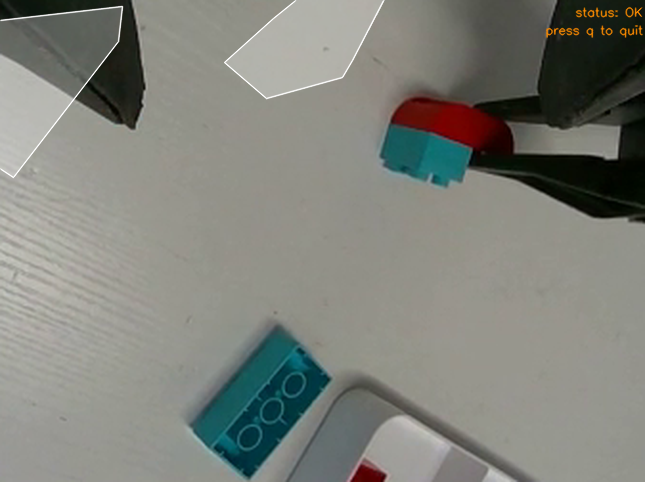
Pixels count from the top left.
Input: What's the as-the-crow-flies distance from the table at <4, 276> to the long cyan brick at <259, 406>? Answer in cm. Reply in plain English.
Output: I get 13.2 cm.
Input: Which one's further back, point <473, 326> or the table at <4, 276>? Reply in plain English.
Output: Farther: point <473, 326>
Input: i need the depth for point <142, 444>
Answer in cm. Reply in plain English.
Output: About 35.4 cm from the camera.
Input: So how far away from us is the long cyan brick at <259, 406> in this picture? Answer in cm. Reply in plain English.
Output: That's 36.1 cm.
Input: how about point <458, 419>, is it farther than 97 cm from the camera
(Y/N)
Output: N.
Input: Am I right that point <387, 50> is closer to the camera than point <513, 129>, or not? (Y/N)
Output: Y.
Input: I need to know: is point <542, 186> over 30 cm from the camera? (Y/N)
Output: Y.
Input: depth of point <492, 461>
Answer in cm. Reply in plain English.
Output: That's 50.3 cm.
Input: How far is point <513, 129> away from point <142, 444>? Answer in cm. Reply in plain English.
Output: I get 27.0 cm.
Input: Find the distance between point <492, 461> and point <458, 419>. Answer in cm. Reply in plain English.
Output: Around 5.2 cm, point to point.
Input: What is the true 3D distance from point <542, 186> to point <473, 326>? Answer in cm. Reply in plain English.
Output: About 11.1 cm, straight-line.
